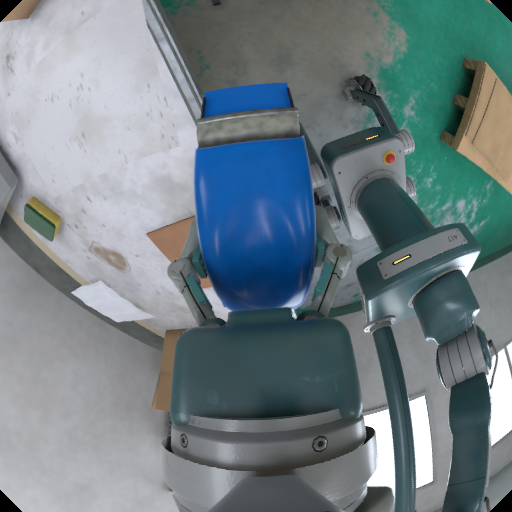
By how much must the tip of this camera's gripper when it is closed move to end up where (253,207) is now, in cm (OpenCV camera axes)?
(-0.2, -0.5, -2.9)

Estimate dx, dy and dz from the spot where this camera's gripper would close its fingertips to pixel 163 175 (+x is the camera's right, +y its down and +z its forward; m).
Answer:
(-0.136, -0.100, 0.150)

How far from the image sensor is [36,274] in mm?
536

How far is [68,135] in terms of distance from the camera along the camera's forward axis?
0.185 meters

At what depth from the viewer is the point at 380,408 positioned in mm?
1366

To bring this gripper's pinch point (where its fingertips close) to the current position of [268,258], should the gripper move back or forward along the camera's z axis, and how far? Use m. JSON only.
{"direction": "back", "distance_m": 0.020}

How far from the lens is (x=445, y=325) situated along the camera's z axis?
26.6cm

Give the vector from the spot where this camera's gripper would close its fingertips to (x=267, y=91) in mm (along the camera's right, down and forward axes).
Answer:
(7, -87, -16)

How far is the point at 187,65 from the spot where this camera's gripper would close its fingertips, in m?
0.226

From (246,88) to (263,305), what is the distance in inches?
5.45

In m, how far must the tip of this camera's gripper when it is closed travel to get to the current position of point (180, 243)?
0.290

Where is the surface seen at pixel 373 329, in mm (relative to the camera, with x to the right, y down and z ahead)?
(285, 178, 430)

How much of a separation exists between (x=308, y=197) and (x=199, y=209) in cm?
4.9

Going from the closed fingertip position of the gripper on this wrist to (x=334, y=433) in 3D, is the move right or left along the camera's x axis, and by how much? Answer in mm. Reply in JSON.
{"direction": "right", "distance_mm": 17}

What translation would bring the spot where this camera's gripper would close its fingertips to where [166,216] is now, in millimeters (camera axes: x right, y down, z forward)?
(-152, -50, 208)

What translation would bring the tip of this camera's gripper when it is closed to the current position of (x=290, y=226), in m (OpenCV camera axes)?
(0.014, 0.004, -0.029)

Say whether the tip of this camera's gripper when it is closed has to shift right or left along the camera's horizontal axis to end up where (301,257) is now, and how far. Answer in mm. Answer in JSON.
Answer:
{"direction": "right", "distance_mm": 20}

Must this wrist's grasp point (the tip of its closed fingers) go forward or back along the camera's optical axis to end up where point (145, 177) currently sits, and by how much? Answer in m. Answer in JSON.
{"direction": "forward", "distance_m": 0.148}

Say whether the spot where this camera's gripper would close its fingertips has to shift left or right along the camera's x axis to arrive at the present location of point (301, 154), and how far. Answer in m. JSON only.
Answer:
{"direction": "right", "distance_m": 0.020}
